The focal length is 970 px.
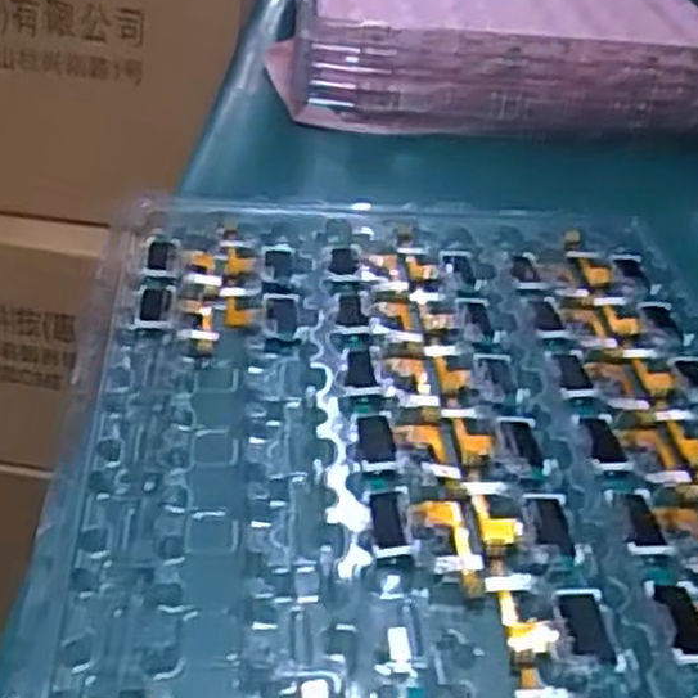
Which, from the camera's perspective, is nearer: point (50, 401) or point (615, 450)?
point (615, 450)

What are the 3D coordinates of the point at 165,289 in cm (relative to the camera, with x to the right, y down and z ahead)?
(-8.8, -2.8, 46.6)

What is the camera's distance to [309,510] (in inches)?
14.15

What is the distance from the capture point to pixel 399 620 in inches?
12.89

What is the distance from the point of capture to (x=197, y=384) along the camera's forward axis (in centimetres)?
41.8

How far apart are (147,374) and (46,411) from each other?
552mm

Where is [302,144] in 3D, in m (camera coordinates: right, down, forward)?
(-0.031, -0.135, 0.640)

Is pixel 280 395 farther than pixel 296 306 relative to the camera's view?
No

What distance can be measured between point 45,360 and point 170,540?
593mm

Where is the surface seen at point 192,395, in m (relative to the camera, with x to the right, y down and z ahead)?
(-0.066, 0.019, 0.410)

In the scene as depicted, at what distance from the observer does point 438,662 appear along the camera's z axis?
315 mm

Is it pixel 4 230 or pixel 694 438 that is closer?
pixel 694 438

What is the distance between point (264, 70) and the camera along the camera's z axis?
2.409 ft

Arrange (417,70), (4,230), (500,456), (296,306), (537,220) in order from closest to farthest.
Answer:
1. (500,456)
2. (296,306)
3. (537,220)
4. (417,70)
5. (4,230)

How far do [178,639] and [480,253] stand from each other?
280 millimetres

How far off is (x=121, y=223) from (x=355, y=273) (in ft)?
0.42

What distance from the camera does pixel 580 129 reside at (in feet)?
2.21

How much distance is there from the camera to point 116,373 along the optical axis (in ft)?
1.34

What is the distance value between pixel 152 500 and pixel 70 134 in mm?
548

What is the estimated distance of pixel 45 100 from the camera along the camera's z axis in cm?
80.6

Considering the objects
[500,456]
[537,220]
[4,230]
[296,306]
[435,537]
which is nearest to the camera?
[435,537]

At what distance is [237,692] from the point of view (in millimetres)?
300

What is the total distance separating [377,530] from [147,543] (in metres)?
0.08
